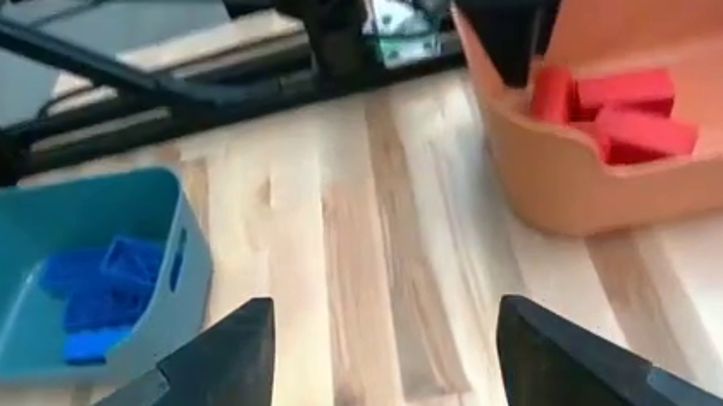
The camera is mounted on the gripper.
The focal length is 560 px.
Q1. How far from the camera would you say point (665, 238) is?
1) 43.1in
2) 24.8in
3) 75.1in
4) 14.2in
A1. 4) 14.2in

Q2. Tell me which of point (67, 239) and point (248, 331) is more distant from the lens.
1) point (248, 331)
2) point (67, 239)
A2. 2) point (67, 239)

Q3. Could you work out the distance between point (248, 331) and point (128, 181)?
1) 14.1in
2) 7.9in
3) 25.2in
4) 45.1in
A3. 1) 14.1in

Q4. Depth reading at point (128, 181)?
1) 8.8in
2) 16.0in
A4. 2) 16.0in

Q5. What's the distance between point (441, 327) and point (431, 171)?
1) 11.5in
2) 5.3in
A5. 2) 5.3in

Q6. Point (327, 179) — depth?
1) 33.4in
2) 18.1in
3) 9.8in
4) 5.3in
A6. 2) 18.1in

